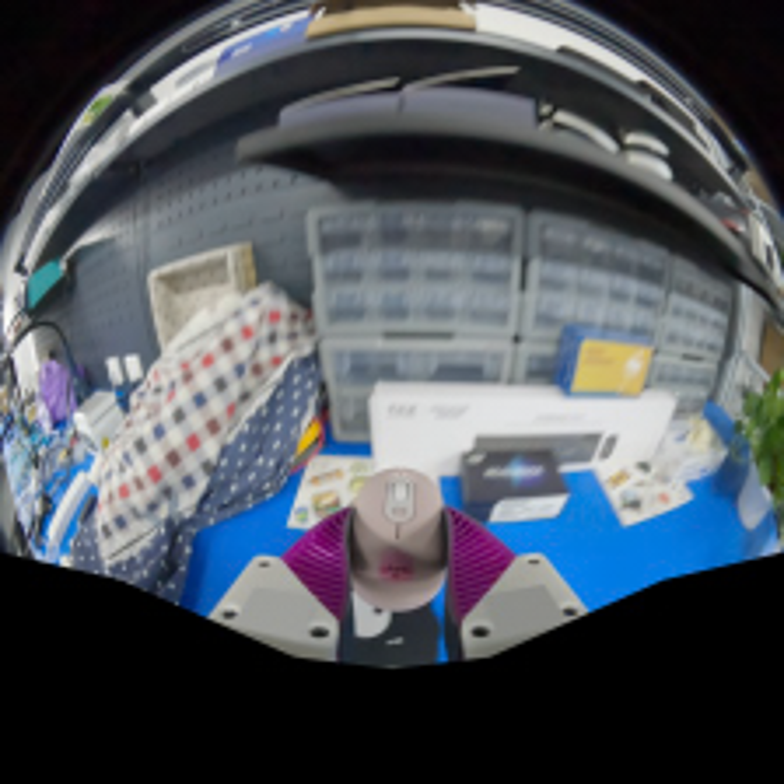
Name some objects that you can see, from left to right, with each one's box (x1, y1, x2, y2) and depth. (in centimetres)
navy polka dot cloth: [74, 357, 322, 602]; 39.0 cm
checkered cloth: [94, 284, 315, 564]; 29.7 cm
sticker sheet: [287, 455, 374, 528]; 45.3 cm
white keyboard box: [368, 382, 676, 480]; 42.3 cm
black box: [462, 448, 570, 522]; 37.4 cm
yellow and blue box: [556, 326, 654, 396]; 35.0 cm

